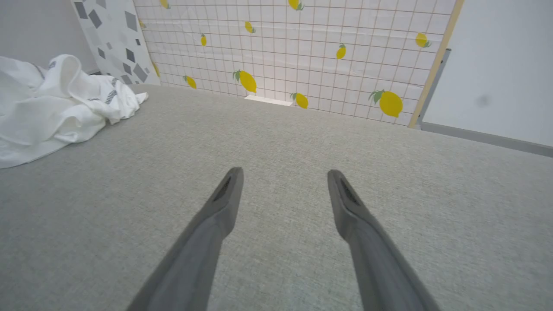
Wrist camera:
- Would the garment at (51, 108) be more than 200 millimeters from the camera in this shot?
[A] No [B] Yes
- B
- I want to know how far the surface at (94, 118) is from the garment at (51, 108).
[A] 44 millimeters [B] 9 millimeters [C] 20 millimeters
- A
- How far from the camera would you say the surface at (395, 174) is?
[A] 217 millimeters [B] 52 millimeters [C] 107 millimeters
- A
